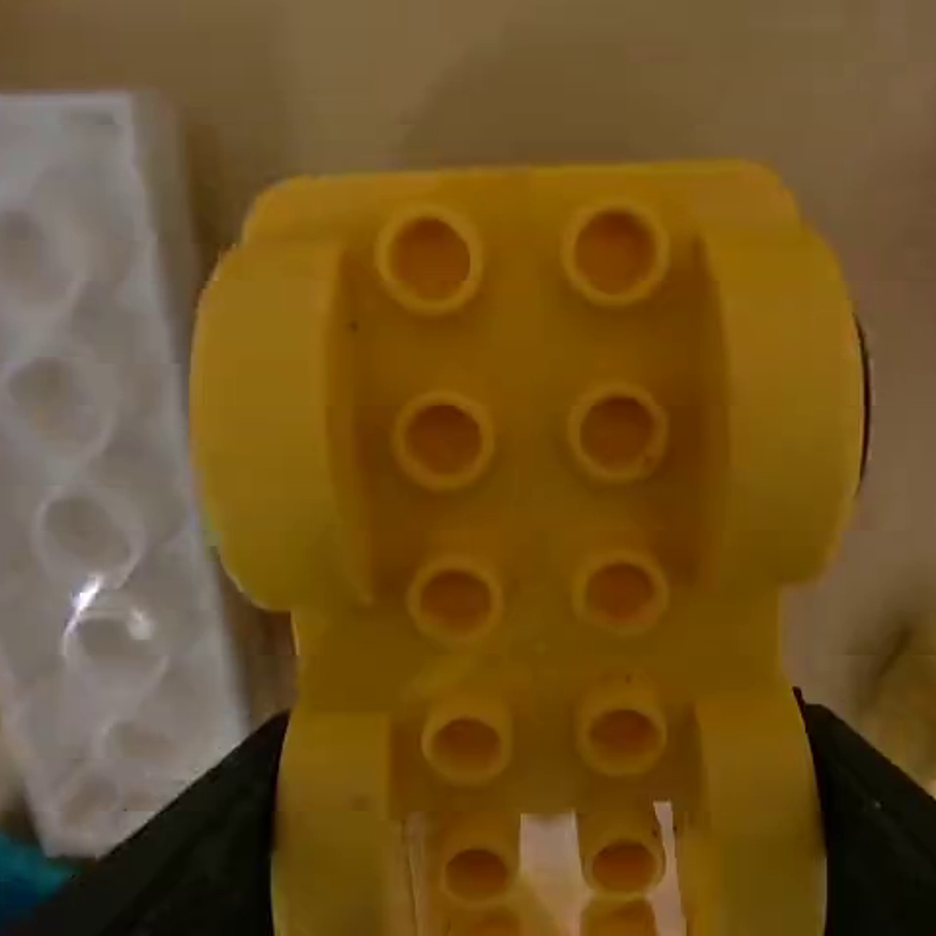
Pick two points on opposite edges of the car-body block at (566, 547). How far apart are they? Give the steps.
Actual size ≈ 5.3 cm
Opposite edges: (217, 547), (835, 547)
Size in the image = 835 − 217 = 618 px
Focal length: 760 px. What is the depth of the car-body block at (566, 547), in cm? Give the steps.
Distance = focal length × actual size / size in the image = 760 × 5.3 / 618 = 6.5 cm
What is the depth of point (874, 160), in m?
0.092
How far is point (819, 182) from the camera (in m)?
0.093
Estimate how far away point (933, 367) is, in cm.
10.1
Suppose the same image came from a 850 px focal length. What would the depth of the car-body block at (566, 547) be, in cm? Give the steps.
Distance = focal length × actual size / size in the image = 850 × 5.3 / 618 = 7.3 cm
